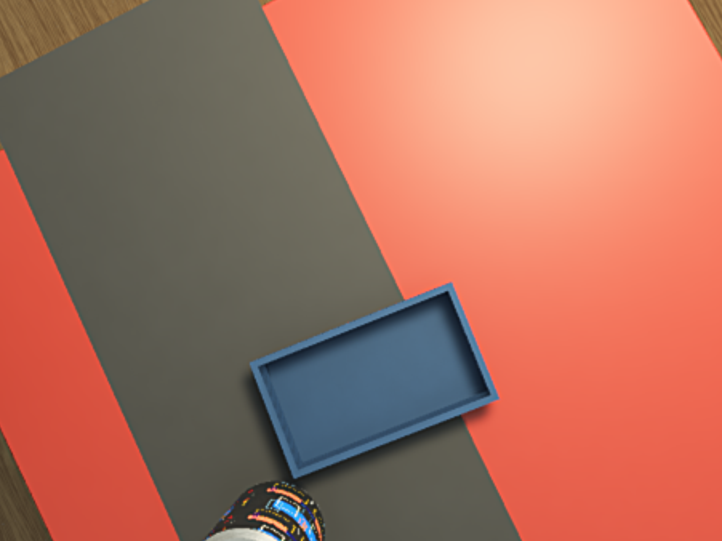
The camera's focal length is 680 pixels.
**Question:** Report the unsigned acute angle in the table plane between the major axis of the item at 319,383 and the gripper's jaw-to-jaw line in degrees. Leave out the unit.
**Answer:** 21

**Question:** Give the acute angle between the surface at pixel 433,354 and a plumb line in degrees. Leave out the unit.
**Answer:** 90

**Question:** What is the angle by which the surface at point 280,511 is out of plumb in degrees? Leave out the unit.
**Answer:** 0

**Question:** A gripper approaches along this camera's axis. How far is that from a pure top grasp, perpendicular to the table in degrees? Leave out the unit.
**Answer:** 4

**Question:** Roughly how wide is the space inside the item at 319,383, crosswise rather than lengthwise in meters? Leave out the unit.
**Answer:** 0.079

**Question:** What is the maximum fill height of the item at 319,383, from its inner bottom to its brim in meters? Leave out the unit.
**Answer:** 0.022

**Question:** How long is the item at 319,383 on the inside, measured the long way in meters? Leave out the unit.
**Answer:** 0.147

